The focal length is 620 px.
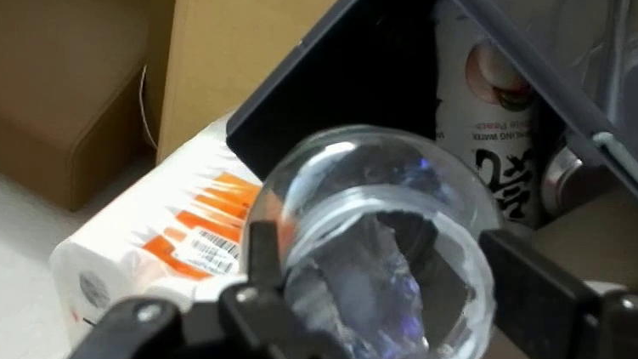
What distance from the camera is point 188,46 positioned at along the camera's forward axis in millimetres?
763

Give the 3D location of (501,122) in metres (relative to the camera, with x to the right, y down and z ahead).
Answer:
(0.098, -0.031, 0.348)

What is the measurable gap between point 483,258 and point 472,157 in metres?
0.20

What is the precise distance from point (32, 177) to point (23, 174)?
0.02 metres

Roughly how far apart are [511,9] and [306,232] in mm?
151

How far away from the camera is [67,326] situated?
63.7cm

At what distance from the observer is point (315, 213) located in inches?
6.69

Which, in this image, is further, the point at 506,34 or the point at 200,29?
the point at 200,29

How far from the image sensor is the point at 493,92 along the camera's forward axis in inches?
13.71

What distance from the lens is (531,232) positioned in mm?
349

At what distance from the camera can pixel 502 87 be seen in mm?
347

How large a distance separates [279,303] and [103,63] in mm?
891

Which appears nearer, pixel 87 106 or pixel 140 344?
pixel 140 344

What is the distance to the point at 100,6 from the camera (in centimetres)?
98.4

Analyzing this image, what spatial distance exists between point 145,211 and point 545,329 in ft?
1.65

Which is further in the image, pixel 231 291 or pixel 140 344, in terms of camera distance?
pixel 231 291

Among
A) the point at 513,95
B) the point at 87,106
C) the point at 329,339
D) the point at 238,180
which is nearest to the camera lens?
the point at 329,339

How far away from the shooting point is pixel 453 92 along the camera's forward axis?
36.1 centimetres

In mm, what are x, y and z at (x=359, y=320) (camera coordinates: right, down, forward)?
(10, 37, 165)

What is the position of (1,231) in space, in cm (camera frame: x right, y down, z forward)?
(-47.9, 7.9, 90.0)

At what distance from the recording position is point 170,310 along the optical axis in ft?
0.37

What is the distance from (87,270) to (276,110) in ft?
1.10

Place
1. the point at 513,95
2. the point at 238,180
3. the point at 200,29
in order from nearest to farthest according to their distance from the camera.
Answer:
the point at 513,95, the point at 238,180, the point at 200,29
